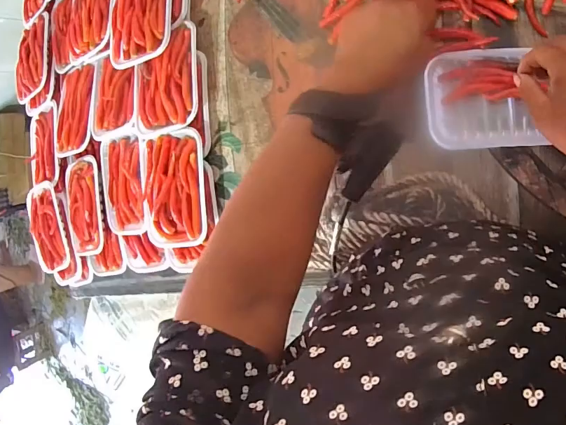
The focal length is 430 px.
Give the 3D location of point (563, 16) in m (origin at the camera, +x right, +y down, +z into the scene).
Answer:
(0.252, -0.212, 0.333)

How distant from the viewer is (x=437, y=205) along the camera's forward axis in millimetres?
415

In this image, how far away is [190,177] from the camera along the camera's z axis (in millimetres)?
494

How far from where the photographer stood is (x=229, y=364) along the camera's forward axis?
8.85 inches

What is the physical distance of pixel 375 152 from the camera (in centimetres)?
34.3

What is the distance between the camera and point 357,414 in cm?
15.0

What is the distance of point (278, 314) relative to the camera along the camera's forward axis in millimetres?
283

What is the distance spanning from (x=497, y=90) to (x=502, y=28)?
6.6cm

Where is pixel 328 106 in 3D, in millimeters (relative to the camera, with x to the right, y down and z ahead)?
(28, -74, 298)

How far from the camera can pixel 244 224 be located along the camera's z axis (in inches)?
11.12

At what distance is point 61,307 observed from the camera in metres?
1.84

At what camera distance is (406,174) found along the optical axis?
42.7 centimetres

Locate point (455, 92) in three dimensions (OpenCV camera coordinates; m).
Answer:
(0.156, -0.120, 0.382)
